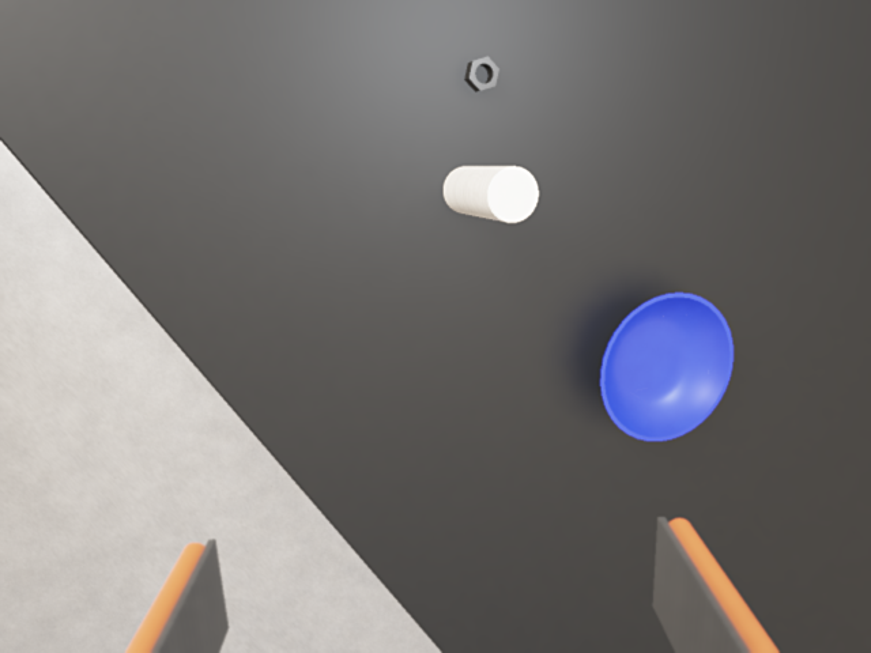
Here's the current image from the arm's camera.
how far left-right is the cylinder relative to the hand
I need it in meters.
0.039 m right

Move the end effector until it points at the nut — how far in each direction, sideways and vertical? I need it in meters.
0.045 m right, then 0.112 m up

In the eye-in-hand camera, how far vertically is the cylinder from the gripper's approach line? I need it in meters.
0.041 m up

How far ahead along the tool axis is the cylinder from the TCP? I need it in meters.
0.292 m

